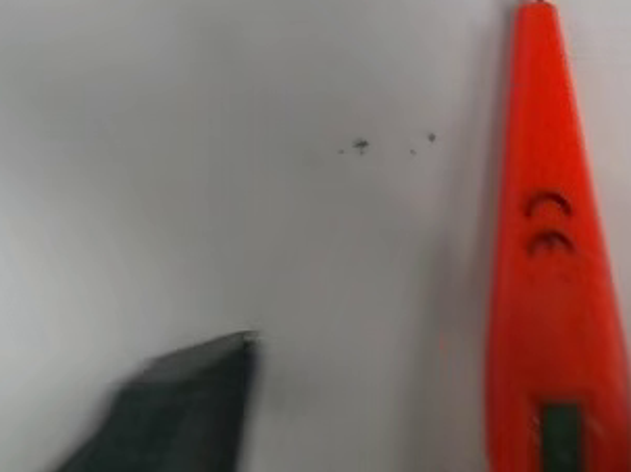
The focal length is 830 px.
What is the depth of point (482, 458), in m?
0.103
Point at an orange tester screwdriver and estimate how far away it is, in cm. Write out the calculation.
Pixel: (557, 366)
Edge pixels: (488, 343), (621, 338)
Size in the image = √((621 − 488)² + (343 − 338)²) = 133 px
Physical size ≈ 1.5 cm
Depth = focal length × physical size ÷ size in the image = 830 × 1.5 ÷ 133 = 9.4 cm
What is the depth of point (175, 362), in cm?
9.0
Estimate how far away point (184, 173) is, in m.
0.106
